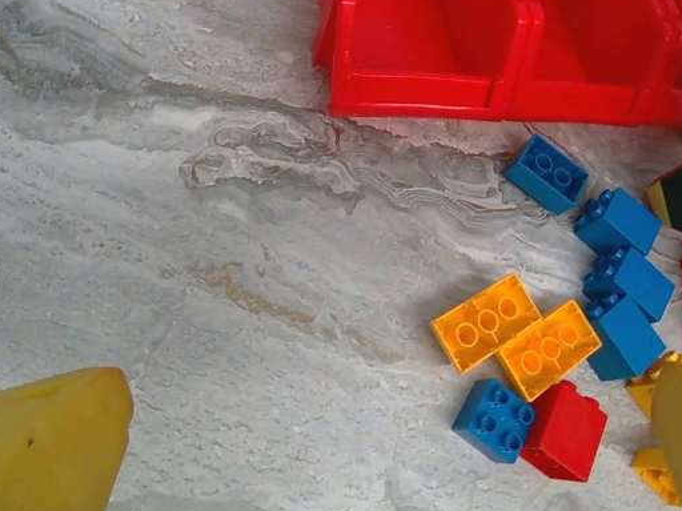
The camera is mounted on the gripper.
Q1. If I exchange the positions of the blue lego seen at (632, 347) and the studs-up blue brick seen at (496, 421), which way does the studs-up blue brick seen at (496, 421) travel in this photo, left or right?
a) right b) left
A1. a

Q2. If the studs-up blue brick seen at (496, 421) and the blue lego seen at (632, 347) exchange spots in this image, where does the studs-up blue brick seen at (496, 421) sit relative to the blue lego seen at (632, 347), left or right?
a) left b) right
A2. b

